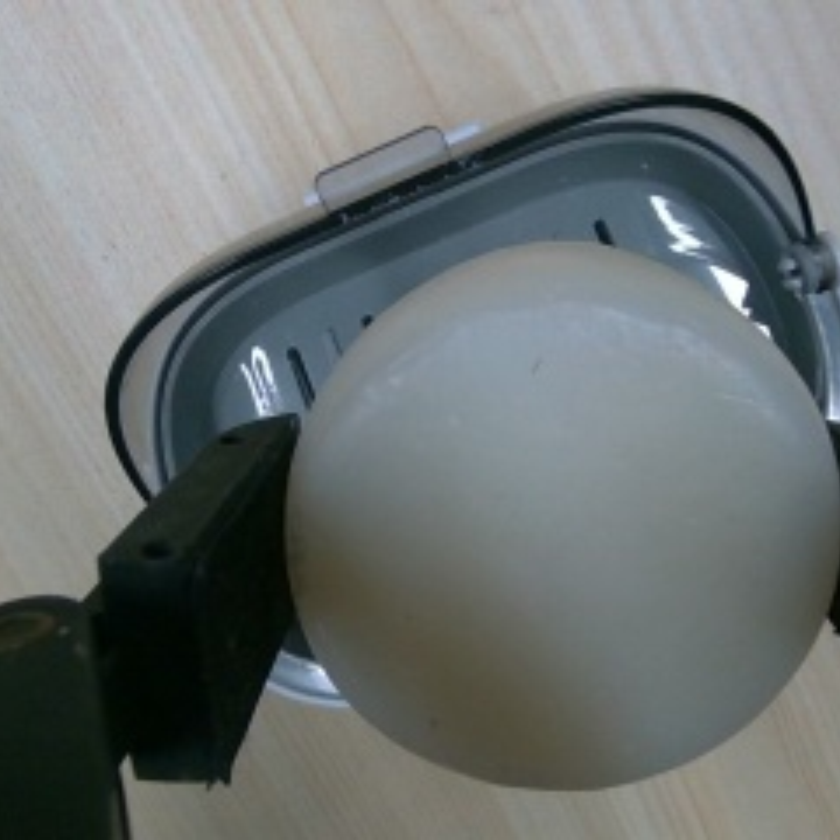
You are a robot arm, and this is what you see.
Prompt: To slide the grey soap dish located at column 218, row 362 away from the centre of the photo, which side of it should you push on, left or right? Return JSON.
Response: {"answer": "right"}

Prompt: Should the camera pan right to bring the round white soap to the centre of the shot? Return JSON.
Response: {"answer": "yes"}

